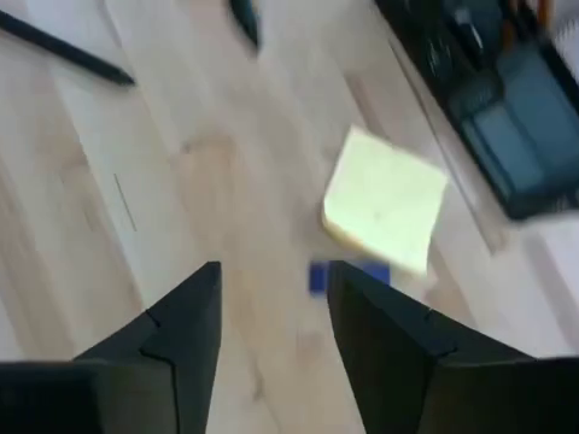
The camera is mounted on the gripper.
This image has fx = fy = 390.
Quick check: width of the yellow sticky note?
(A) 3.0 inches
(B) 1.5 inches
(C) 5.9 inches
A
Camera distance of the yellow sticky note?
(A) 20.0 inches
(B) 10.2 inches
B
